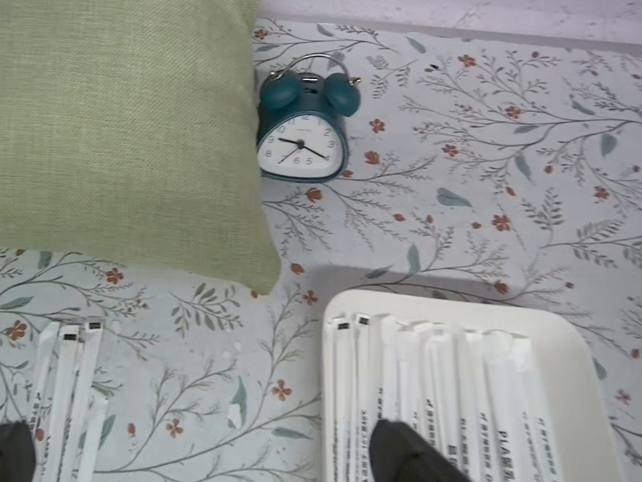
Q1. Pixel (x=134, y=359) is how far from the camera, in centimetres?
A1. about 29.1 centimetres

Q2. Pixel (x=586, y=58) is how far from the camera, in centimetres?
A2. about 54.7 centimetres

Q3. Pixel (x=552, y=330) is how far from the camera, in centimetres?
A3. about 37.1 centimetres

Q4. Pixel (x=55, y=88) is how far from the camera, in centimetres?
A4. about 22.0 centimetres

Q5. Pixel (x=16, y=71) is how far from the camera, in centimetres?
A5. about 21.4 centimetres

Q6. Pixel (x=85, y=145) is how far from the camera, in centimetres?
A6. about 22.5 centimetres

